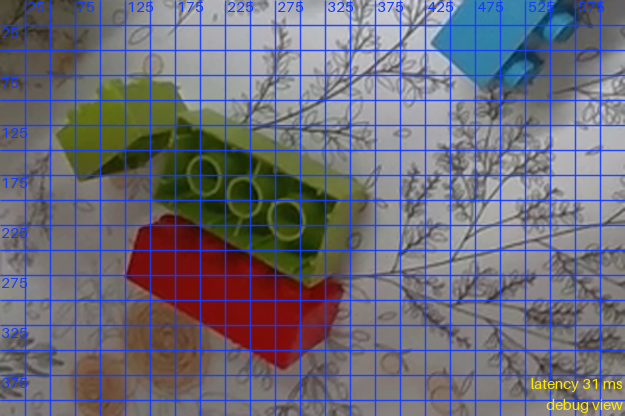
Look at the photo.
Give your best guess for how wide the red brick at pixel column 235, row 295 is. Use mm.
26 mm
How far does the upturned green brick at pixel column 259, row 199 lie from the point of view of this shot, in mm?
270 mm
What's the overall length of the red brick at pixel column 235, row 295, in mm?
69 mm
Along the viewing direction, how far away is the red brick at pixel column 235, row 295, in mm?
257 mm
